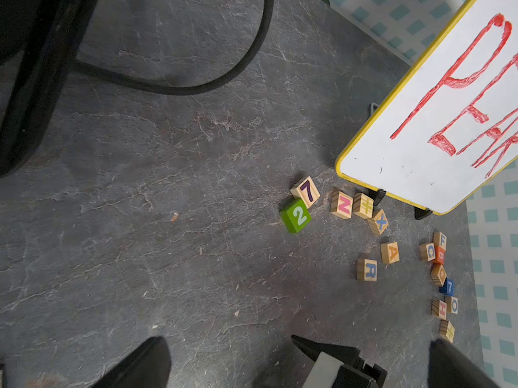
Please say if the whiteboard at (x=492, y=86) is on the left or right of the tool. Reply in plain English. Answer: With the gripper as reference, the whiteboard at (x=492, y=86) sits to the right.
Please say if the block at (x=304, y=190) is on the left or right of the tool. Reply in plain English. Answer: With the gripper as reference, the block at (x=304, y=190) sits to the right.
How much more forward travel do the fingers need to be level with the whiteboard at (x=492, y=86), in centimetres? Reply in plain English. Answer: The approach-axis offset between the TCP and the whiteboard at (x=492, y=86) is 30.4 centimetres.
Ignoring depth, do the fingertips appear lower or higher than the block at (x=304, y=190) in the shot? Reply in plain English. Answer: In the shot, the fingertips appear lower than the block at (x=304, y=190).
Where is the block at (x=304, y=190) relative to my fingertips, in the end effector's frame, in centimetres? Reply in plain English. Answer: Measured from the fingertips in gripper coordinates, the block at (x=304, y=190) lies 1.2 centimetres right, 5.5 centimetres down and 24.8 centimetres forward.
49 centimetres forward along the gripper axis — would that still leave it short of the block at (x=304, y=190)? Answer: no
